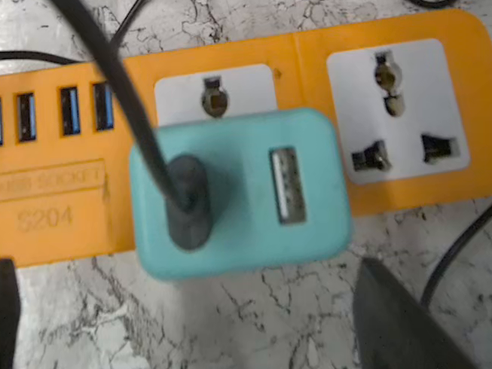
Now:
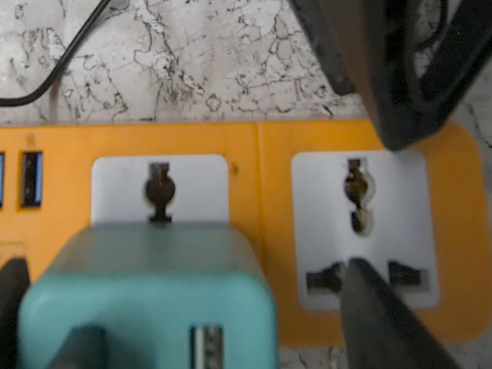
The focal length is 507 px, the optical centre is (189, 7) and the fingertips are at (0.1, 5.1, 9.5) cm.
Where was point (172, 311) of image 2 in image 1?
[252, 140]
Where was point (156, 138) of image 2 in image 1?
[207, 57]
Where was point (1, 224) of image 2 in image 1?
[81, 146]
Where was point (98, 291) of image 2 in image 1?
[189, 132]
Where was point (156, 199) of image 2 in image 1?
[212, 109]
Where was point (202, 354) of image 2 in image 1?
[280, 173]
